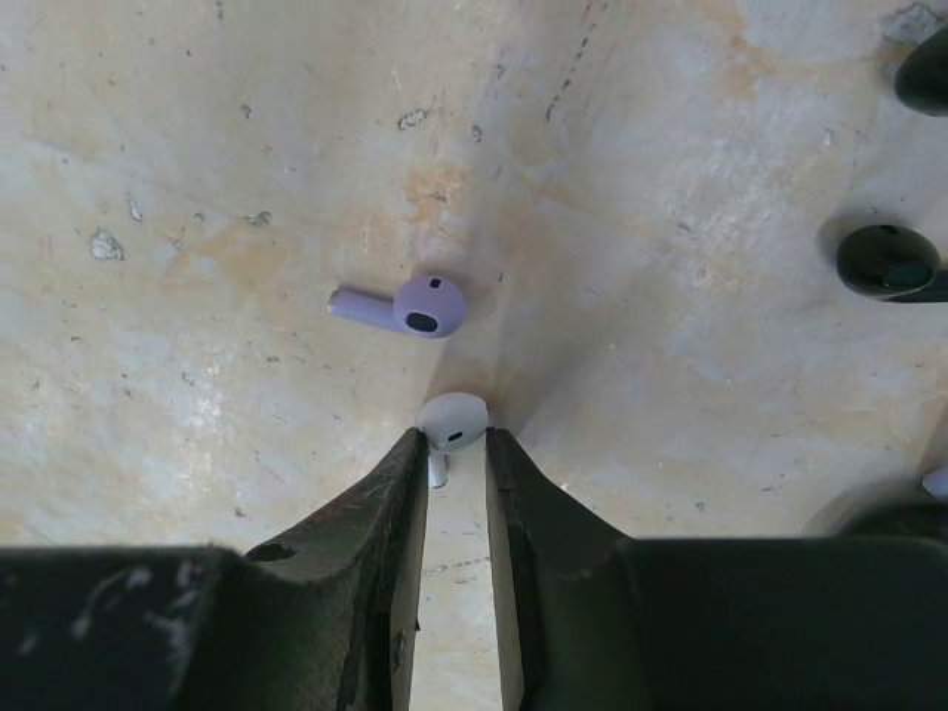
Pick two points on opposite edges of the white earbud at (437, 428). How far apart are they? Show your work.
Physical size ~ 1.4 cm
Edges: (419, 414), (462, 447)
Size in the image = sqrt((462 - 419)**2 + (447 - 414)**2) = 54 px
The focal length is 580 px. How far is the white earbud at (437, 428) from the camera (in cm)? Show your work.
Distance = focal length * physical size / size in the image = 580 * 1.4 / 54 = 15.0 cm
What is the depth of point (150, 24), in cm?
11.2
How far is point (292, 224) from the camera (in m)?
0.130
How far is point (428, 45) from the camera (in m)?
0.106
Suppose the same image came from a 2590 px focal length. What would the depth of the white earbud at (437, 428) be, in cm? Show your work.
Distance = focal length * physical size / size in the image = 2590 * 1.4 / 54 = 67.1 cm
